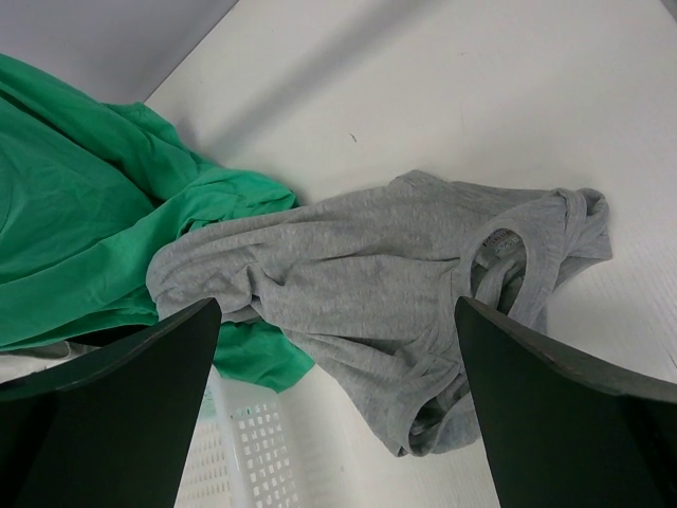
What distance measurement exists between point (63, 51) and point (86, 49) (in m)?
0.030

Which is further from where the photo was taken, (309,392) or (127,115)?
(127,115)

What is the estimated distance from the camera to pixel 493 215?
0.308 m

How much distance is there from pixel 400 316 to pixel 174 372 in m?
0.242

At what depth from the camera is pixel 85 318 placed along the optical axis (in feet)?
1.203

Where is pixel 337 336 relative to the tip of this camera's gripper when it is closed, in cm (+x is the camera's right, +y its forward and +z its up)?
(0.0, 20.0, -4.7)

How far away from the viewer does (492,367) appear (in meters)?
0.116

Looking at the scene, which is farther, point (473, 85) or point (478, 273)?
point (473, 85)

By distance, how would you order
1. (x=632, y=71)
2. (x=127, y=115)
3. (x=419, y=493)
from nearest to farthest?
(x=632, y=71) → (x=419, y=493) → (x=127, y=115)

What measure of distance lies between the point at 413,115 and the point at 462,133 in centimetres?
5.2

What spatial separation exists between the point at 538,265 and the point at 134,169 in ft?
1.491

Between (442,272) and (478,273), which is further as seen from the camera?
(442,272)

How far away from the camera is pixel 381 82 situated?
15.41 inches

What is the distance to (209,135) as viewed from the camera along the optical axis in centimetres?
54.4

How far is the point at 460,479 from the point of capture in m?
0.306

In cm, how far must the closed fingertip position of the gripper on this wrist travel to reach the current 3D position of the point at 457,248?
18.9

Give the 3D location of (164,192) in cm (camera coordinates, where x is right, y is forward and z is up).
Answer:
(-21.5, 50.4, 8.3)

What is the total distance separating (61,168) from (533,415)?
0.454 metres

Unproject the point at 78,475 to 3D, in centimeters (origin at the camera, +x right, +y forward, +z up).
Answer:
(-4.7, 7.3, -3.9)

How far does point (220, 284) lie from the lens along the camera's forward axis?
0.365 meters

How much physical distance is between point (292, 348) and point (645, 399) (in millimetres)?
352

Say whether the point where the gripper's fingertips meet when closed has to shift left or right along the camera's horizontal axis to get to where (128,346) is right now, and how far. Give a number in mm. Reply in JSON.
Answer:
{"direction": "left", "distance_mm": 49}

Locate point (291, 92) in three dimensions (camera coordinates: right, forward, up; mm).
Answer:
(-54, 463, 188)

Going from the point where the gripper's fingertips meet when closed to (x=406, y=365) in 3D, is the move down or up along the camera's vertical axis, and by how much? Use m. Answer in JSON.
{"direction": "down", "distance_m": 0.065}

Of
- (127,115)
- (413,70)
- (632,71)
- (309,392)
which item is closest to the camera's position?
(632,71)

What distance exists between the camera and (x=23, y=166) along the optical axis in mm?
369

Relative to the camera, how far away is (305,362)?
39.7 cm
